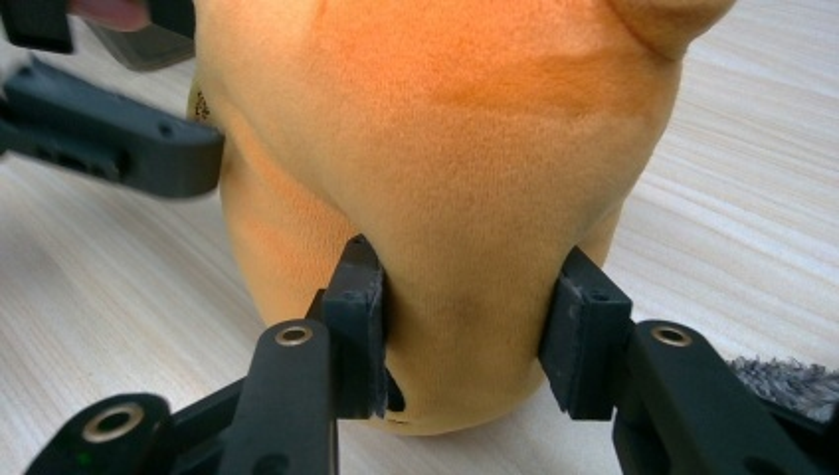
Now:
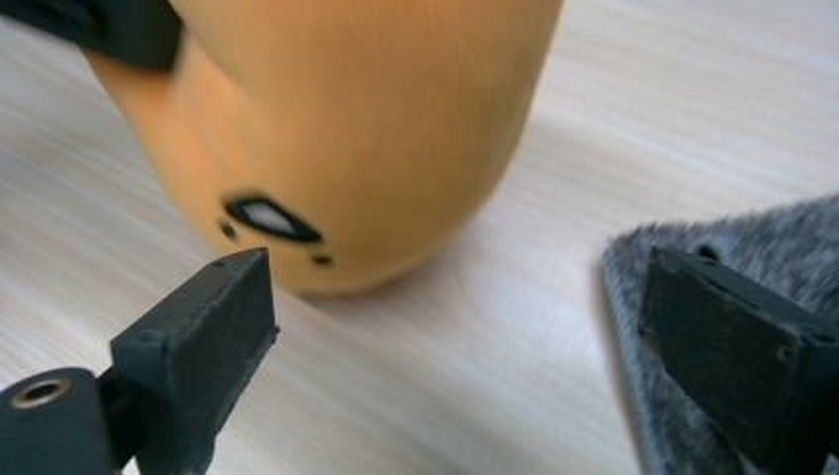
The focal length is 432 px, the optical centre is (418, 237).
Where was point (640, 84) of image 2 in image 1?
[740, 167]
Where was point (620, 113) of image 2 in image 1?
[712, 204]
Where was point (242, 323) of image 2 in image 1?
on the gripper
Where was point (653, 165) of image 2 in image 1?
[751, 274]
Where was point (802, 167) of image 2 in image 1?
out of view
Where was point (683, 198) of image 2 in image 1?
[789, 323]
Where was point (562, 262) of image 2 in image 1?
hidden
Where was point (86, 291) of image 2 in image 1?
[139, 370]
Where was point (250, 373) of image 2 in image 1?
on the gripper
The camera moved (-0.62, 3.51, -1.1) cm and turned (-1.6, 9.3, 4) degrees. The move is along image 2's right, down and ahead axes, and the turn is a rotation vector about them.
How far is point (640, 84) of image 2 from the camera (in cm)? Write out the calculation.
In image 1: (740, 167)
Lens distortion: small
With the camera's turn undone = (740, 167) rotated by (1.6, -9.3, -4) degrees = (638, 144)
Parallax in y = 144 - 84 = 60 px
Pixels from centre = 144 - 237 = -93 px
Depth = (focal length * move down - pixels from centre * move ahead) / parallax = (432 * 3.51 - (-93) * (-1.1)) / 60 = (1516.32 - 102.3) / 60 = 1414.02 / 60 = 23.6 cm
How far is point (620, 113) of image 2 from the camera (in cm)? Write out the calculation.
In image 1: (712, 204)
Lens distortion: small
With the camera's turn undone = (712, 204) rotated by (1.6, -9.3, -4) degrees = (617, 179)
Parallax in y = 179 - 113 = 66 px
Pixels from centre = 179 - 237 = -58 px
Depth = (focal length * move down - pixels from centre * move ahead) / parallax = (432 * 3.51 - (-58) * (-1.1)) / 66 = (1516.32 - 63.8) / 66 = 1452.52 / 66 = 22.0 cm
